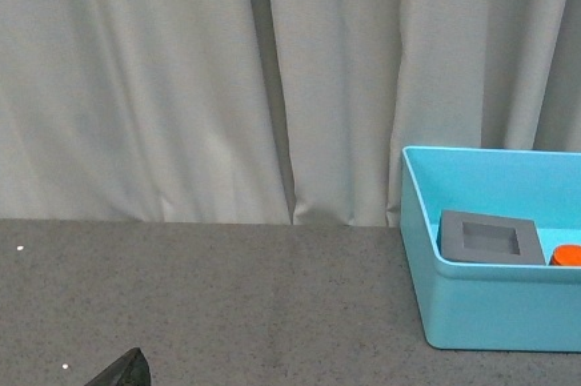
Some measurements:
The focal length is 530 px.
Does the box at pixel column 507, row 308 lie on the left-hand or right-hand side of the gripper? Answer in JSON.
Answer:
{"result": "right"}
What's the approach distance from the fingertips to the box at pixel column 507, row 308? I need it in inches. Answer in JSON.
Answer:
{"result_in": 11.4}
